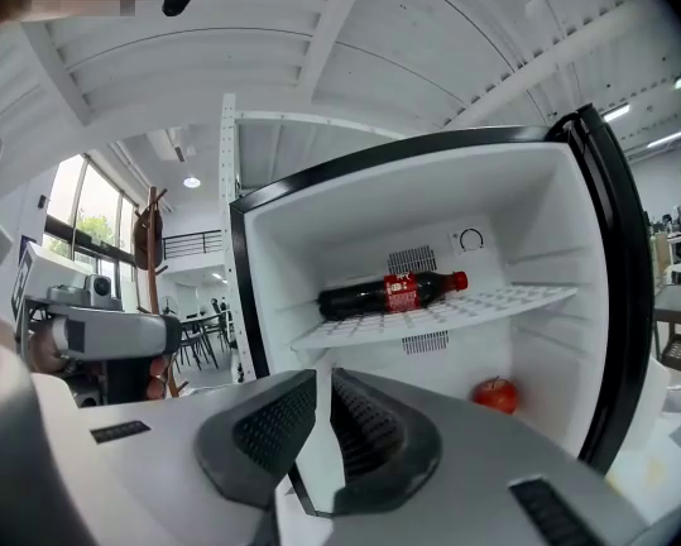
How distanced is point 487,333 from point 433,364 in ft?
0.39

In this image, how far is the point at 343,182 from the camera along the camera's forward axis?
6.54 inches

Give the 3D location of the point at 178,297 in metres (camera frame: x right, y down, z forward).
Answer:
(-4.710, 0.728, 4.466)

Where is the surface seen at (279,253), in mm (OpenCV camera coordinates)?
(-77, -25, 235)

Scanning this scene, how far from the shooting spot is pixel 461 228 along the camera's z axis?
1.065 feet

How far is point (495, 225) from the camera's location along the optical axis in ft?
0.97

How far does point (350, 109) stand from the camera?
59.16 inches

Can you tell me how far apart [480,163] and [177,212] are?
732.4cm

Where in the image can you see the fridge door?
(620, 278)

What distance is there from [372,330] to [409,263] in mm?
178

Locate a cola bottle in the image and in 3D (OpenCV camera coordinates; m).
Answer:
[393, 295], at (0.079, 0.033, 0.281)

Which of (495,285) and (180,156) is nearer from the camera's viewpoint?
(495,285)

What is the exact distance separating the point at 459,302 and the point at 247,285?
0.965ft

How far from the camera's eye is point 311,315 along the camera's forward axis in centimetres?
29.1

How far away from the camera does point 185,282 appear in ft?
15.98

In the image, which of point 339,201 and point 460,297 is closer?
point 339,201

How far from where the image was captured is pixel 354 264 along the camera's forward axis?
0.37 m

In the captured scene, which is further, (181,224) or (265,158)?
(181,224)

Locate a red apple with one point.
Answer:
(495, 393)

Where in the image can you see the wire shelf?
[474,307]

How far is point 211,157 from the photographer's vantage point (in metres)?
3.65
